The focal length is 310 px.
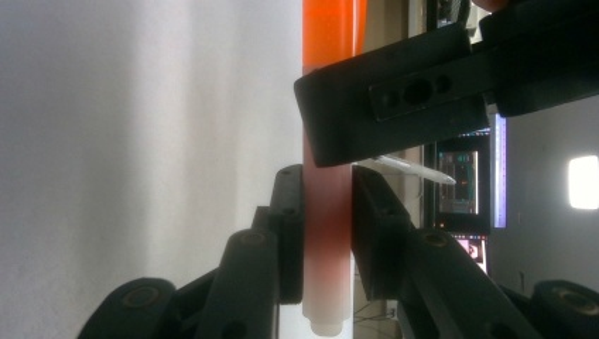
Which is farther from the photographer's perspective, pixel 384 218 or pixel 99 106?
pixel 99 106

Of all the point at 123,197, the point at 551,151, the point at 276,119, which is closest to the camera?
the point at 123,197

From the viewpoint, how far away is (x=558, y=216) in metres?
3.226

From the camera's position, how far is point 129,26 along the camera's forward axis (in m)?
0.112

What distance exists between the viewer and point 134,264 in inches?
4.55

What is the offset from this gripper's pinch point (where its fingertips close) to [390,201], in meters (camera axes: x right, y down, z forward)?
(0.014, 0.001, -0.035)

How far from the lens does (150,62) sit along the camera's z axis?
12.2 cm

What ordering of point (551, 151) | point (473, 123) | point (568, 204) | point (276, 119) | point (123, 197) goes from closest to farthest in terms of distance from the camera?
point (473, 123) → point (123, 197) → point (276, 119) → point (568, 204) → point (551, 151)

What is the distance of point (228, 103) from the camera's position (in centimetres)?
17.1

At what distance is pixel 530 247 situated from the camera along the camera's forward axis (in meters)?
3.461

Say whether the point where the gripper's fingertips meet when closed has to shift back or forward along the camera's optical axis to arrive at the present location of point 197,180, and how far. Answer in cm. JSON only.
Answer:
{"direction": "forward", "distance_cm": 3.5}

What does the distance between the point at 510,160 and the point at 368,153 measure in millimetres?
4671

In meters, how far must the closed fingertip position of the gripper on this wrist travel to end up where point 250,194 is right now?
0.091

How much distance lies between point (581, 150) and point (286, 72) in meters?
4.065

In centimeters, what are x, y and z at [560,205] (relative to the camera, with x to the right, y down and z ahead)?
(277.3, 38.3, 323.4)

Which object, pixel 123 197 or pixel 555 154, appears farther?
pixel 555 154

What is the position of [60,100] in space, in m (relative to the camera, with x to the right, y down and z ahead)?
(-0.072, -0.021, 0.091)

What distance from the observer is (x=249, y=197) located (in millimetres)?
192

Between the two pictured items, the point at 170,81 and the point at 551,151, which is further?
the point at 551,151

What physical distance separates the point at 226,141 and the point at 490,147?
2.117 m

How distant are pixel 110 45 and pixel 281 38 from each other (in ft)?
0.491

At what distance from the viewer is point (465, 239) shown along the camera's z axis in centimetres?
187.5

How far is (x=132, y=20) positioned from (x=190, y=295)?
0.343ft

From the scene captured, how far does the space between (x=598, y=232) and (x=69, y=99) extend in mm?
4016

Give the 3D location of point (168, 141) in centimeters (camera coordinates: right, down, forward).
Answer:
(-5.6, -1.2, 13.1)

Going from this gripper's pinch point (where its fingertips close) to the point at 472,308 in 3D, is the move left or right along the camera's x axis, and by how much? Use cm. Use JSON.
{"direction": "right", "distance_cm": 1.8}

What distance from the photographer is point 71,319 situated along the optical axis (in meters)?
0.094
